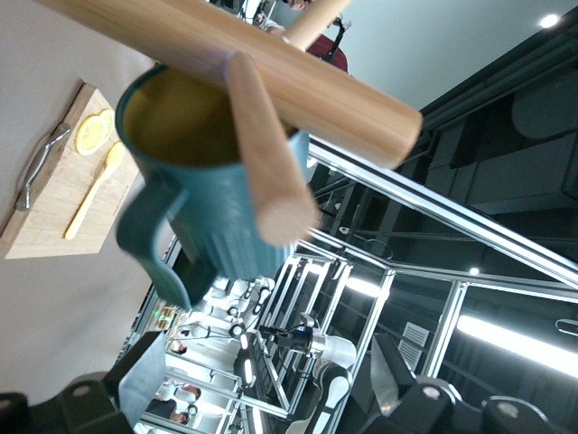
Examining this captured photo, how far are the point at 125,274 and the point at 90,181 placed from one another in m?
0.646

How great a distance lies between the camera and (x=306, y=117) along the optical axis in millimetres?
117

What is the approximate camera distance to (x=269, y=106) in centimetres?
9.0

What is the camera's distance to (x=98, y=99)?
1.521 ft

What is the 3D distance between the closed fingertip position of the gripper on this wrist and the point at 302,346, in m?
1.091

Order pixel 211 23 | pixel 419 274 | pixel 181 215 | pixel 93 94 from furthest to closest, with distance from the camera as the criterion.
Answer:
pixel 419 274, pixel 93 94, pixel 181 215, pixel 211 23

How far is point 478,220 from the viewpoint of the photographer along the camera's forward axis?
0.721 metres

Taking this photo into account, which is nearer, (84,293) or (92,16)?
(92,16)

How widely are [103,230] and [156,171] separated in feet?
2.214

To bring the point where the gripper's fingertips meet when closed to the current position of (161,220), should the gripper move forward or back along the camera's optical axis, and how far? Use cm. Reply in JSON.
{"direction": "back", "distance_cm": 4.5}

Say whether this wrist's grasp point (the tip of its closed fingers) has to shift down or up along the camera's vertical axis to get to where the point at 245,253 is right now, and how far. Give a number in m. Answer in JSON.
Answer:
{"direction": "up", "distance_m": 0.048}

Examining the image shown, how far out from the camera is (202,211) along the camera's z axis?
0.131 meters

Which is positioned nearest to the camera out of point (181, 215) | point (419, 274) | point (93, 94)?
point (181, 215)

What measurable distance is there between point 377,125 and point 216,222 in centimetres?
6.9

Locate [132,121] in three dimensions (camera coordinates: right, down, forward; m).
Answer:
(-0.058, -0.036, 0.127)

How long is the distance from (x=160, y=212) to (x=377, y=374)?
0.340 feet

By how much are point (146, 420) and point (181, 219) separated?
1.928 meters

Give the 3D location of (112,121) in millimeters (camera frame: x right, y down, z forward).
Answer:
(-271, -150, 526)

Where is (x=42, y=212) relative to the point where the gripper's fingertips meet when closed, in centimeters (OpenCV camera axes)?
(-31.1, -7.4, 28.4)

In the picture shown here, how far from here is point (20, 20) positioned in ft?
1.027

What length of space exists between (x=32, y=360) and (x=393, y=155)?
820 millimetres

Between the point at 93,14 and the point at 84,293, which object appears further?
the point at 84,293

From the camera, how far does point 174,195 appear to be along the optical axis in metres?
0.121

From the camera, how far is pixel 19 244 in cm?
42.9

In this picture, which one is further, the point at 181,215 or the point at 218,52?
the point at 181,215

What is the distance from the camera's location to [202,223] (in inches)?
5.39

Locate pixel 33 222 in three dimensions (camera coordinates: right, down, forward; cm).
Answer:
(-32.7, 0.2, 44.0)
